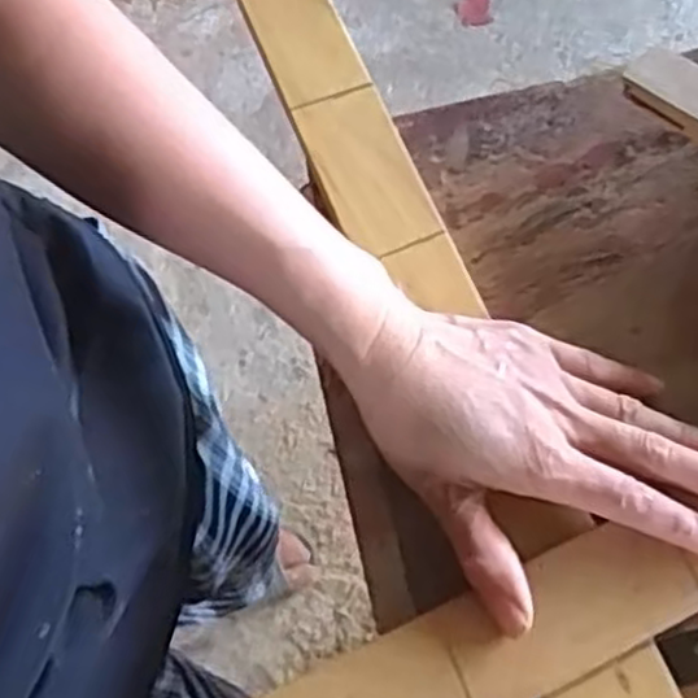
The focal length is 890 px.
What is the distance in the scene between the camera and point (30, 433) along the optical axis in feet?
0.86

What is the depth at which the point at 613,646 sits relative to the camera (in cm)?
38.1

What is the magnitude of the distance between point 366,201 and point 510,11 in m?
1.24

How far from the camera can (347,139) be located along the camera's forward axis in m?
0.47

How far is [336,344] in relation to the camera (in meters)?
0.37

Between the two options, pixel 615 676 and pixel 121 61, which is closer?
pixel 121 61

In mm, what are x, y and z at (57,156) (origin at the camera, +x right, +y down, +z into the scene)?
(-115, -77, 349)

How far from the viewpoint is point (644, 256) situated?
458 mm

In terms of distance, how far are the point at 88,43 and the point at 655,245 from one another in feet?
0.98

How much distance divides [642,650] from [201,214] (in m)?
0.25

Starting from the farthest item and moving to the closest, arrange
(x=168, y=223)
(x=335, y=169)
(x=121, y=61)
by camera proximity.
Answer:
(x=335, y=169) → (x=168, y=223) → (x=121, y=61)

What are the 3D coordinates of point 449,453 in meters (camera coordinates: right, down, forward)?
(0.041, 0.038, 0.372)

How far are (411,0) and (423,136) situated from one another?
1.17 m

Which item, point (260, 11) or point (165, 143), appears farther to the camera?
point (260, 11)

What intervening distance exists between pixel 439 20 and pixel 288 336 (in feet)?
2.12

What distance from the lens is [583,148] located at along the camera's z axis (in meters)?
0.48

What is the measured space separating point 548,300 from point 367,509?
134 millimetres

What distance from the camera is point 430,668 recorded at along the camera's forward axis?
0.38 metres

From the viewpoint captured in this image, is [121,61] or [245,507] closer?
[121,61]

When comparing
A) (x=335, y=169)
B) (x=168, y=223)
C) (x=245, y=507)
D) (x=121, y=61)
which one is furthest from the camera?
(x=245, y=507)

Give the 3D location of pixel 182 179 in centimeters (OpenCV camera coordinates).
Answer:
(-6.5, -6.8, 34.8)

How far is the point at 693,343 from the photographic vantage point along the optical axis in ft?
1.44

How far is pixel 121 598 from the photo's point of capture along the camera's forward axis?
37.4 cm
